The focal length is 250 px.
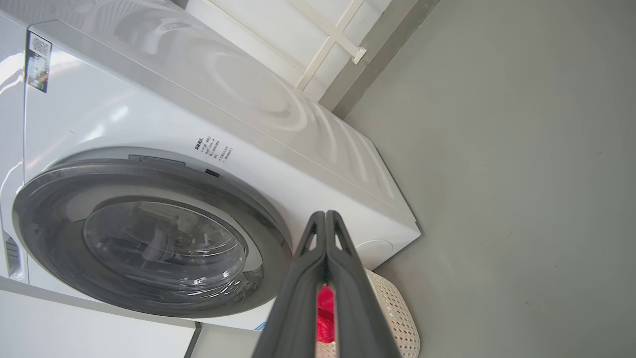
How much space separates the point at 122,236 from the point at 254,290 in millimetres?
284

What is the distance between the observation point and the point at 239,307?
1.900 feet

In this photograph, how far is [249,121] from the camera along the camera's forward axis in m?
0.41

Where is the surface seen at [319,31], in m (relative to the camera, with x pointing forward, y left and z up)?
(1.080, -0.013, 0.648)

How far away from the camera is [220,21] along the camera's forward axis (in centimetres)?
103.4

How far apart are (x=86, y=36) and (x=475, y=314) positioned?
2.304 ft

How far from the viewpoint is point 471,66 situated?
606 mm

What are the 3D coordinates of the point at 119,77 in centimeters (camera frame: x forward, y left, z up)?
(29.7, 24.6, 12.4)

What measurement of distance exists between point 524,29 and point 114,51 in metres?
0.78

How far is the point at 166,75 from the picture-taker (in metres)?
0.36

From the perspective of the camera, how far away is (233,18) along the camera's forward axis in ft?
3.36

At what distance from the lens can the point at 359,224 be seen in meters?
0.49

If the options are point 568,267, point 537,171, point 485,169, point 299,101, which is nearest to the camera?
point 568,267

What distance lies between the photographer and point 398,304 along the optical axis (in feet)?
1.53

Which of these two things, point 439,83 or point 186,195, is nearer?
point 186,195

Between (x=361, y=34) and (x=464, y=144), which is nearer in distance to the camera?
(x=464, y=144)

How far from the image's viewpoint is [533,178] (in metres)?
0.40

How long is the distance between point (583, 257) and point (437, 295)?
8.94 inches

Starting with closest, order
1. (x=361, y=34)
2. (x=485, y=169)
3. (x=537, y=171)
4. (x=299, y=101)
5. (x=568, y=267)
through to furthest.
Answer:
(x=568, y=267) → (x=537, y=171) → (x=485, y=169) → (x=299, y=101) → (x=361, y=34)

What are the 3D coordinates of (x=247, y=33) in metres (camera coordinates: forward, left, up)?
(1.067, 0.307, 0.633)

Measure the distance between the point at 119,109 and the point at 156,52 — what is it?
13.1 cm

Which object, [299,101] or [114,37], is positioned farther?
[299,101]

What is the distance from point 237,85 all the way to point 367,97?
26.25 inches
